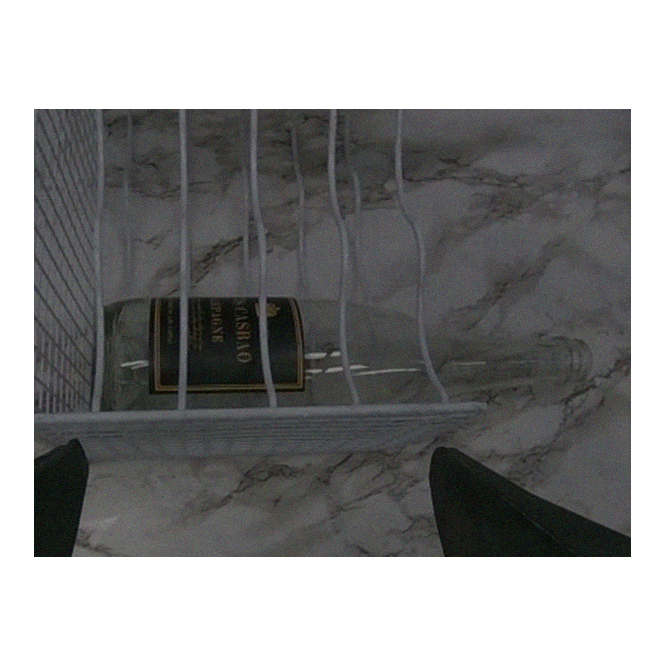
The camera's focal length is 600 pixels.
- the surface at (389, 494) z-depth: 389 millimetres.
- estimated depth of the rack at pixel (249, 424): 254 millimetres.
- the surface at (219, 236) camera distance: 424 millimetres.
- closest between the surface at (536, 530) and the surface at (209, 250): The surface at (536, 530).
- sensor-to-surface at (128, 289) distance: 399 millimetres.
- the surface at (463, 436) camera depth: 413 millimetres.
